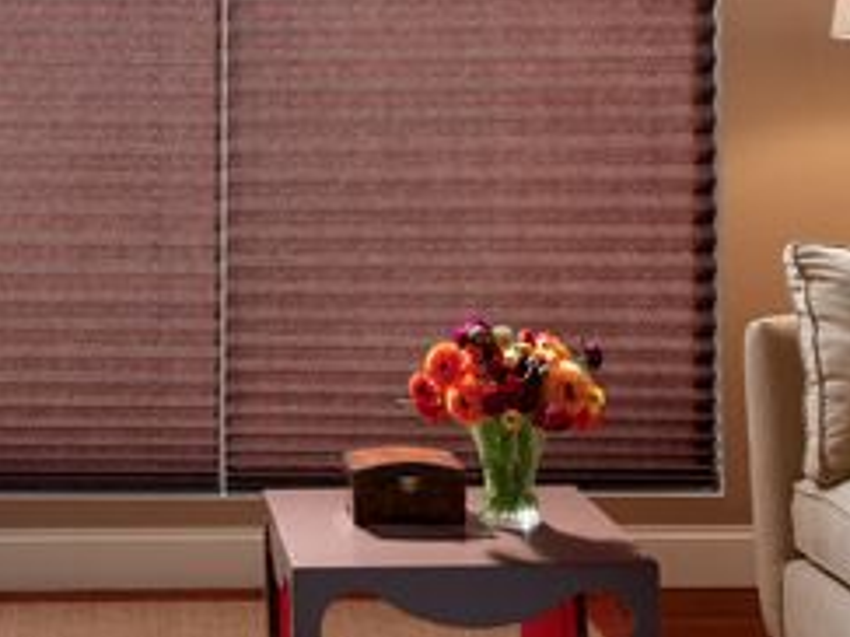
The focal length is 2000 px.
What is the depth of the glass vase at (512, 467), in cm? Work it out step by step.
Edges: (507, 414), (507, 532)
Real span ≈ 19.6 cm
Apparent span = 532 - 414 = 118 px
Depth = focal length * real span / apparent span = 2000 * 19.6 / 118 = 332.2 cm
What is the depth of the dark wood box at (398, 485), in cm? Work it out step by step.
Edges: (348, 486), (466, 486)
Real span ≈ 19.8 cm
Apparent span = 466 - 348 = 118 px
Depth = focal length * real span / apparent span = 2000 * 19.8 / 118 = 335.6 cm
